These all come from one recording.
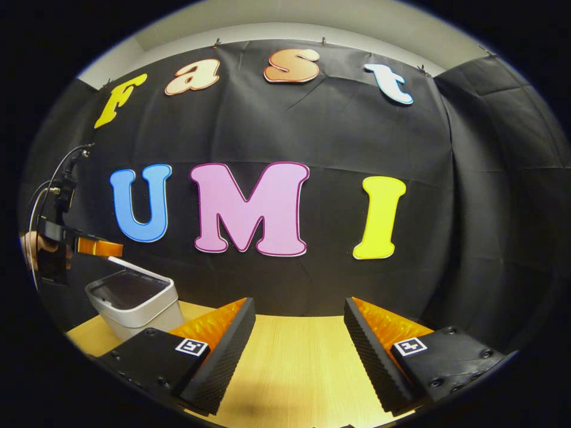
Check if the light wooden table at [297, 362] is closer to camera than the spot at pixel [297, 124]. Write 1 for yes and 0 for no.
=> 1
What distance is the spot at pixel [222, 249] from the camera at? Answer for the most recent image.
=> approximately 55.3 cm
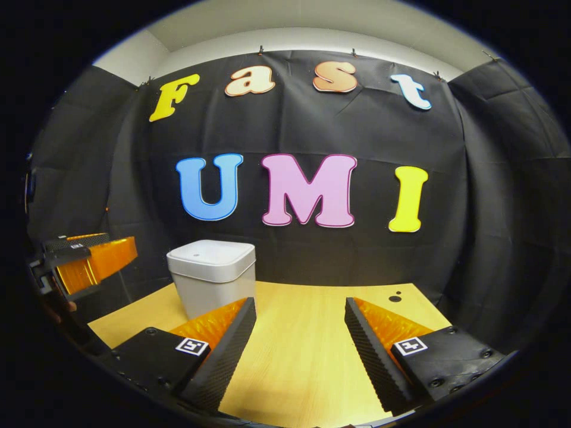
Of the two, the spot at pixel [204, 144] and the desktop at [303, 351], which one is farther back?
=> the spot at pixel [204, 144]
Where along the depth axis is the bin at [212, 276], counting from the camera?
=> approximately 38.0 cm
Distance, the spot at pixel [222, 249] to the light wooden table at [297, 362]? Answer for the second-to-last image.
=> approximately 44.9 cm
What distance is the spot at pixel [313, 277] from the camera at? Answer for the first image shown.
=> approximately 56.8 cm
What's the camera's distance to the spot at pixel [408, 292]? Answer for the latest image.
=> approximately 61.6 cm
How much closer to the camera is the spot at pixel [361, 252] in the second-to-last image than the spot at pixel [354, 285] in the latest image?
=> 18.3 cm
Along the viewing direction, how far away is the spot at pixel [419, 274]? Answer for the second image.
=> approximately 68.8 cm
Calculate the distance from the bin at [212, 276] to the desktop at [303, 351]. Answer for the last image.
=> approximately 31.3 cm
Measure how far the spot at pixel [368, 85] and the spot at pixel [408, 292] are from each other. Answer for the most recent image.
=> approximately 105.6 cm
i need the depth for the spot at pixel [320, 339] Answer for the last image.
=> approximately 40.8 cm
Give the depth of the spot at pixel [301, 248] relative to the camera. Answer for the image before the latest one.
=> approximately 54.9 cm
